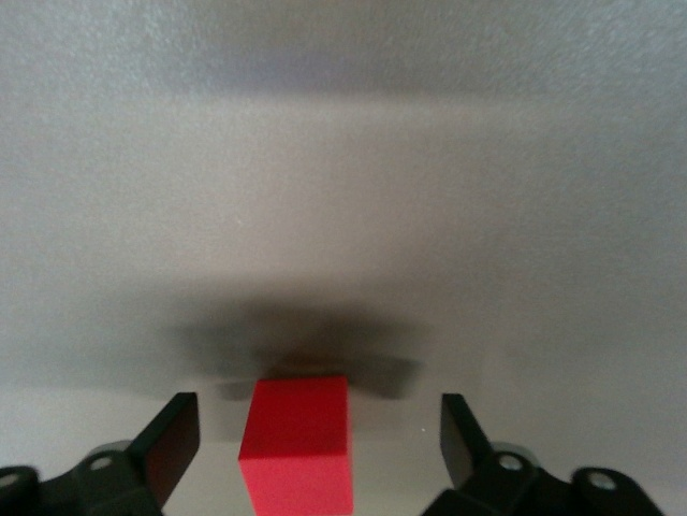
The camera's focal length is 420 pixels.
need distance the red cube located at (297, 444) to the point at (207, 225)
roughly 0.071 m
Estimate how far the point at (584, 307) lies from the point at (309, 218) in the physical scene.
My estimate is 0.093 m.
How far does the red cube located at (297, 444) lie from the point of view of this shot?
Roughly 0.126 m from the viewpoint.
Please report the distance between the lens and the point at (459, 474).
It's about 0.123 m away.
